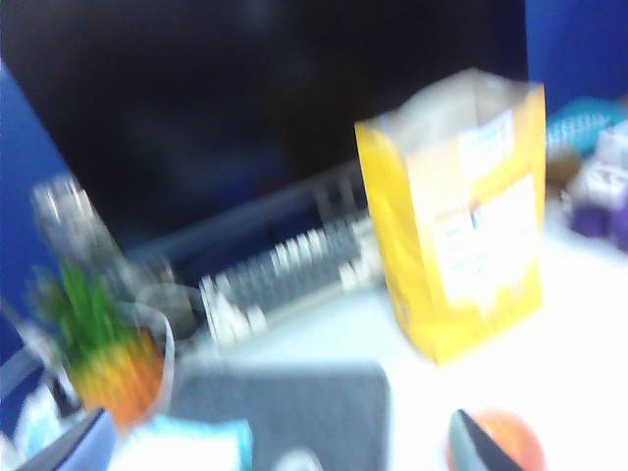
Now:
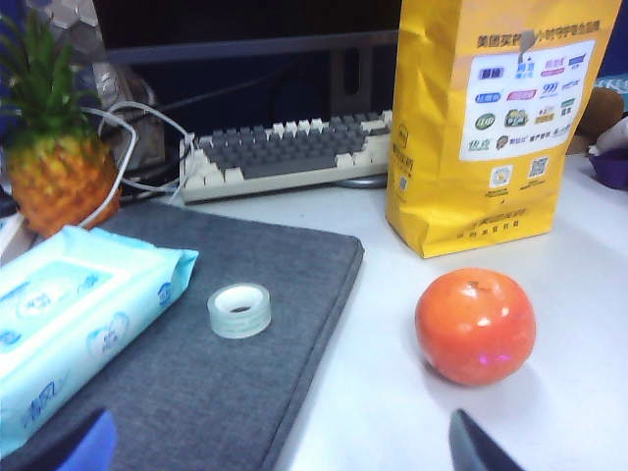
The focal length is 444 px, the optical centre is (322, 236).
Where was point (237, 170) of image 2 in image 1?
[256, 305]
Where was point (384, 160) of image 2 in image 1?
[381, 263]
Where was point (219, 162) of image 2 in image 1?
[238, 301]
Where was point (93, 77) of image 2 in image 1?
[117, 273]
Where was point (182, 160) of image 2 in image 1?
[207, 313]
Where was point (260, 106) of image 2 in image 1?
[259, 232]
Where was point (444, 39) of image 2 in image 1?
[405, 219]
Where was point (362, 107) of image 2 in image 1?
[349, 208]
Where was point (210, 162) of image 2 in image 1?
[231, 304]
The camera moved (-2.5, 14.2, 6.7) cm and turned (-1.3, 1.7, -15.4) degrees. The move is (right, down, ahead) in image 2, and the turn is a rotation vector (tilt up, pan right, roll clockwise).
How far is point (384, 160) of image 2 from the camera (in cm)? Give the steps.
Match in image 1: (381, 263)
Lens distortion: small
With the camera's turn undone = (381, 263) rotated by (1.3, -1.7, 15.4) degrees = (360, 266)
Parallax in y = 266 − 160 = 106 px
Pixels from centre = 266 − 236 = 30 px
Depth = (focal length × move down − pixels from centre × move ahead) / parallax = (444 × 14.2 − 30 × 6.7) / 106 = (6304.8 − 201) / 106 = 6103.8 / 106 = 57.6 cm
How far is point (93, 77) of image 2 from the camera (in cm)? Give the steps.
Match in image 1: (117, 273)
Lens distortion: small
With the camera's turn undone = (117, 273) rotated by (1.3, -1.7, 15.4) degrees = (100, 205)
Parallax in y = 205 − 77 = 128 px
Pixels from centre = 205 − 236 = -31 px
Depth = (focal length × move down − pixels from centre × move ahead) / parallax = (444 × 14.2 − (-31) × 6.7) / 128 = (6304.8 − (-207.7)) / 128 = 6512.5 / 128 = 50.9 cm
